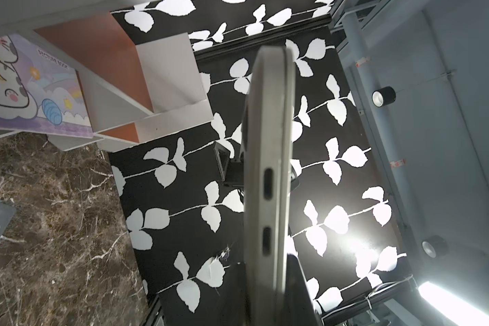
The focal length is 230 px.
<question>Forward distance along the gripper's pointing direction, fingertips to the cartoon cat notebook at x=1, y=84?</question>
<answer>Approx. 0.220 metres.</answer>
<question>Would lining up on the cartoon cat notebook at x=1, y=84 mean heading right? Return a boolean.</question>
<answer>false</answer>
